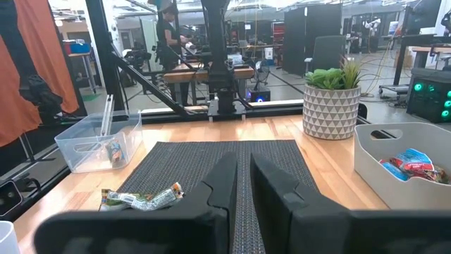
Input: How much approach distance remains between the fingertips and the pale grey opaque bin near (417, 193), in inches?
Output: Roughly 5.3 in ahead of the tips.
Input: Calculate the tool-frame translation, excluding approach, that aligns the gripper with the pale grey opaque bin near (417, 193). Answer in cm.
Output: It's 22.6 cm to the right and 11.9 cm down.
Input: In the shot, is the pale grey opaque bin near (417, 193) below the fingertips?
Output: Yes.
